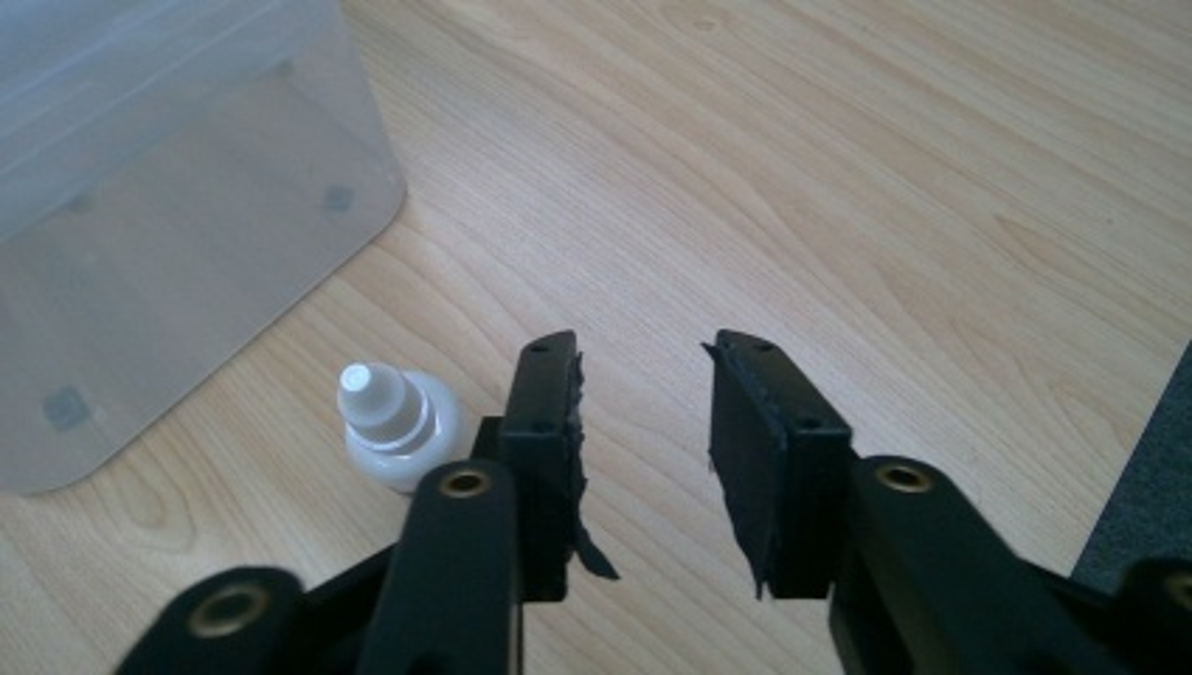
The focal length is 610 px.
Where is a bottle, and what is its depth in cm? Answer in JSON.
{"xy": [392, 423], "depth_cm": 13.9}
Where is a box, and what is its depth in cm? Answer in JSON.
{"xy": [170, 212], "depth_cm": 16.1}
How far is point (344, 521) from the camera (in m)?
0.196
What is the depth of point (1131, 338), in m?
0.227
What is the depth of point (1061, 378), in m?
0.220
